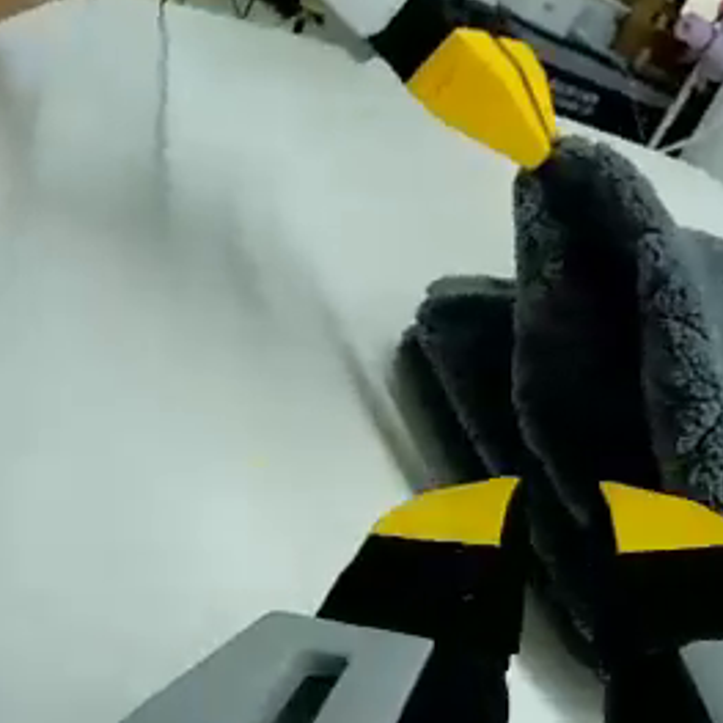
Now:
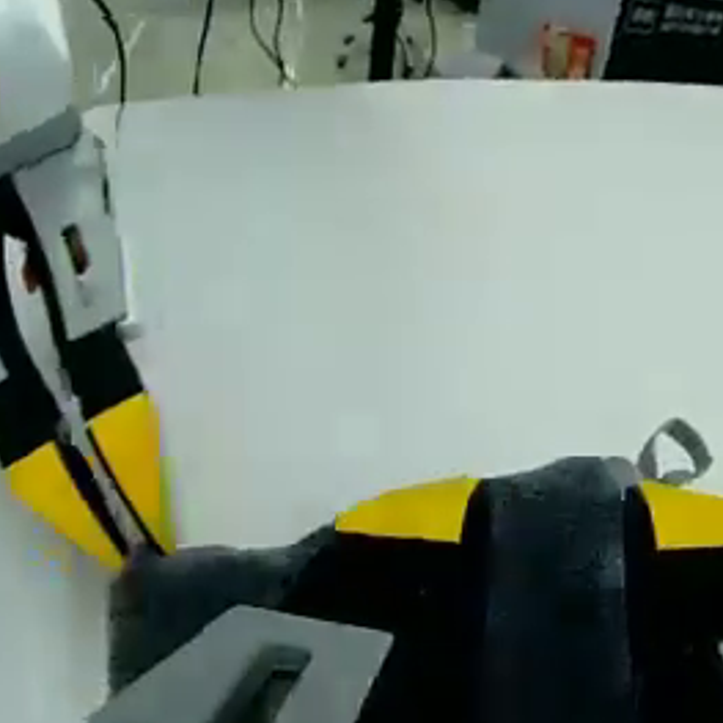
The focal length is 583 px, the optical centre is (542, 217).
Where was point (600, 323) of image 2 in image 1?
hidden
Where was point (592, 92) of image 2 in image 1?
hidden
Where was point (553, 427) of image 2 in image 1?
hidden
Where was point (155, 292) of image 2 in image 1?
[272, 148]
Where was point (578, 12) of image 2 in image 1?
hidden
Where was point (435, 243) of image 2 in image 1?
[477, 178]
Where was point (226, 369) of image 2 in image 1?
[360, 213]
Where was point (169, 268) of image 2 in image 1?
[276, 136]
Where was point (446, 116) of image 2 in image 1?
hidden
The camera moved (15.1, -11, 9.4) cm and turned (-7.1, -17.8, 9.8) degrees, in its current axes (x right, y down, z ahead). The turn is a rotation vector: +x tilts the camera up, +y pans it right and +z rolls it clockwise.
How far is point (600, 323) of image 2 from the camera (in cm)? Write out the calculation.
In image 1: hidden, so can't triangulate
Estimated depth ≈ 33.3 cm
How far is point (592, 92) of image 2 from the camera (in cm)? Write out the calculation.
In image 1: hidden, so can't triangulate
Estimated depth ≈ 65.0 cm
